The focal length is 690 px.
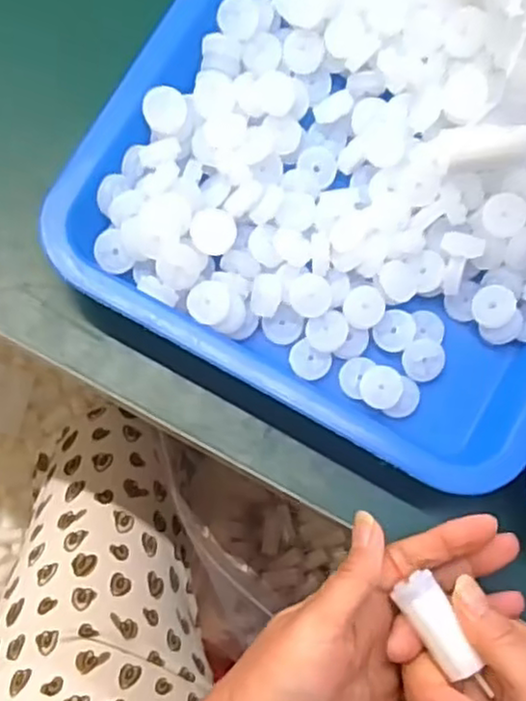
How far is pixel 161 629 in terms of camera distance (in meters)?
0.494

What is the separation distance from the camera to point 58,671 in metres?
0.447

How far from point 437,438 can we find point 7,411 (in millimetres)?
648

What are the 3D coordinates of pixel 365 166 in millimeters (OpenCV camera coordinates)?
(54, -92, 394)

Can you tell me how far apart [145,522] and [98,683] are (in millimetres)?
134

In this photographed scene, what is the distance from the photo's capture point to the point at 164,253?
0.347 meters

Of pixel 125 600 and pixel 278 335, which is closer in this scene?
pixel 278 335

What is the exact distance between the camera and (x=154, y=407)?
0.355m

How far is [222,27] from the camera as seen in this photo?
0.402m

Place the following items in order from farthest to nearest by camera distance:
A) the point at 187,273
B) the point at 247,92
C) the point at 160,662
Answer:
1. the point at 160,662
2. the point at 247,92
3. the point at 187,273

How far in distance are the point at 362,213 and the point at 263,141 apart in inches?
2.44

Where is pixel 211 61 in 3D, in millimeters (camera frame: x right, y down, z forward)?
(-27, -144, 399)

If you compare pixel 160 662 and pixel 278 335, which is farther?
pixel 160 662

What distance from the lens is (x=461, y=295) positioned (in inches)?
14.87

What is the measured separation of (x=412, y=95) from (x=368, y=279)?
9.8cm

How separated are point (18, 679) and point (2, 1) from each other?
420 mm

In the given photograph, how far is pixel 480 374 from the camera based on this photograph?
37.1 cm

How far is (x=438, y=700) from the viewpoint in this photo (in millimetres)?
274

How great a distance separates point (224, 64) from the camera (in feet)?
1.317

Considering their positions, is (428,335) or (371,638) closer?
(371,638)

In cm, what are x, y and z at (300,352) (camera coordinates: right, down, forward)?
(1.9, 0.4, 36.0)

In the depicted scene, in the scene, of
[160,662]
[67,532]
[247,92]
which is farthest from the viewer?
[67,532]

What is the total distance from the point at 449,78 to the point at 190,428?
0.220 m
